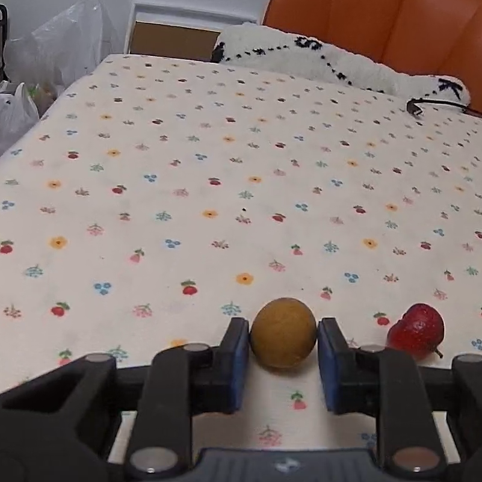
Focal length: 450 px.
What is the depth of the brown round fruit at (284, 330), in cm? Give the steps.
Physical size: about 2.8 cm
Endpoints: (284, 297), (284, 371)
Apparent size = 371 - 297 = 74 px
Depth = focal length * physical size / apparent size = 450 * 2.8 / 74 = 17.0 cm
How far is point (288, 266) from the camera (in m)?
0.220
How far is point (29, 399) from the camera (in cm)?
7.6
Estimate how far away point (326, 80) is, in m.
0.761
